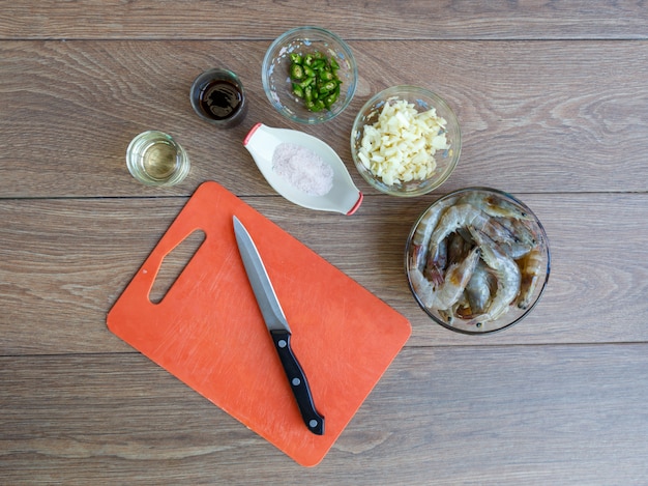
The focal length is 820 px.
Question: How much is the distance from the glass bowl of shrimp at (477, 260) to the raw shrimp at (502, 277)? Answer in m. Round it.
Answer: Just about 0.03 m.

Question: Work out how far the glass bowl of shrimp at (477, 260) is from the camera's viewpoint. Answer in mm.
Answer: About 766 mm.

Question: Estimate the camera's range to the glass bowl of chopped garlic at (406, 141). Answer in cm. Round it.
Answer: Roughly 78 cm.

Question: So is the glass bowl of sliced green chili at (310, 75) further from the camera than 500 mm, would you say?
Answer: yes

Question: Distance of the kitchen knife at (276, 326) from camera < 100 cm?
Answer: yes

